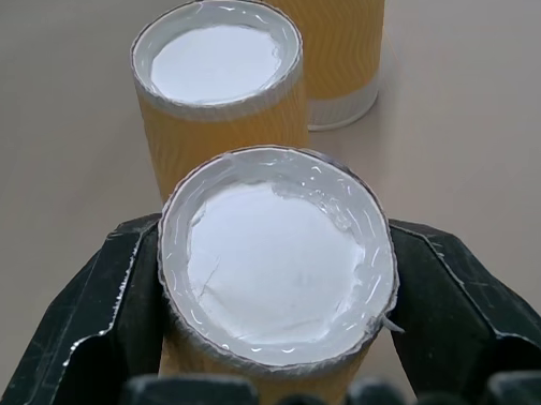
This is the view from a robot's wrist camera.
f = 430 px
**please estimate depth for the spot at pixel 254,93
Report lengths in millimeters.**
The spot at pixel 254,93 sits about 122 mm away.

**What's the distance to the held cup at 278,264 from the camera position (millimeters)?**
It's about 85 mm away.

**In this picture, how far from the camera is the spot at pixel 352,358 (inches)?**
Estimated at 2.9 in.

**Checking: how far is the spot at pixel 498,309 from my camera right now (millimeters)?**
Depth: 65 mm.

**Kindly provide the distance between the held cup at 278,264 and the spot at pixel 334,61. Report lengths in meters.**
About 0.140 m apart.

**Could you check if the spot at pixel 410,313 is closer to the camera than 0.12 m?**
yes

